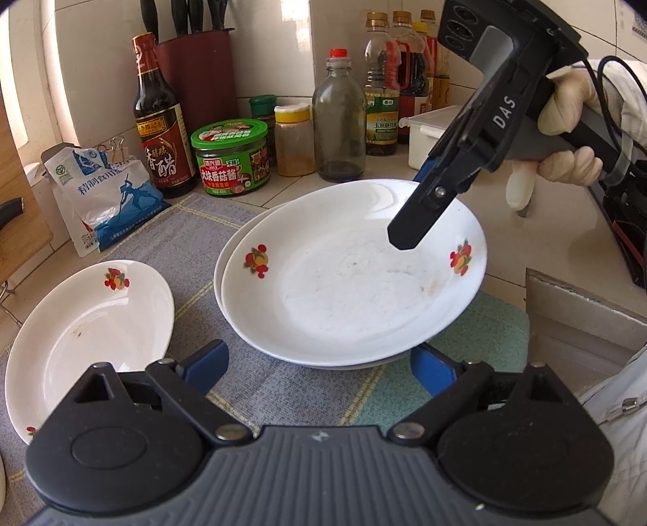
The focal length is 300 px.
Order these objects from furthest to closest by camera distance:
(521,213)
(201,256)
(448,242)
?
(521,213) → (201,256) → (448,242)

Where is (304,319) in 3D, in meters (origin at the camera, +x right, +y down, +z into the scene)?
(-0.010, 0.030, 0.189)

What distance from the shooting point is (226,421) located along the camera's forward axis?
2.50 inches

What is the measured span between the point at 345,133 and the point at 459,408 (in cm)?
34.2

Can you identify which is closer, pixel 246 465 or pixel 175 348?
pixel 246 465

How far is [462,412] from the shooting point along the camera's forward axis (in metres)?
0.069

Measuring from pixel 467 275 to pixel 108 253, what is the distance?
0.373 meters

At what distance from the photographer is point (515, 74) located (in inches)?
3.95

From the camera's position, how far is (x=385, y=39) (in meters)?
0.346

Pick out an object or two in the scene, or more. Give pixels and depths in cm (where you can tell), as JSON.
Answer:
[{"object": "grey-and-green striped cloth", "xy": [194, 242], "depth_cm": 29.8}, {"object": "pale glove", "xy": [566, 121]}, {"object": "pale tiled counter", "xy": [546, 242], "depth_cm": 27.4}, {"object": "matching white plate", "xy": [220, 263]}]

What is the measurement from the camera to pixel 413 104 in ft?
1.459

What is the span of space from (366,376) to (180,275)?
0.622ft

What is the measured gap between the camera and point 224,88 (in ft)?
1.257

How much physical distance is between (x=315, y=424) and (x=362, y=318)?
0.070 meters

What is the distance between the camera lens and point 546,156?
147 mm

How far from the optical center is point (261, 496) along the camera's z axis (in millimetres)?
42

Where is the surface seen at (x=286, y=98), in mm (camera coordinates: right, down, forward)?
(-49, -258, 392)
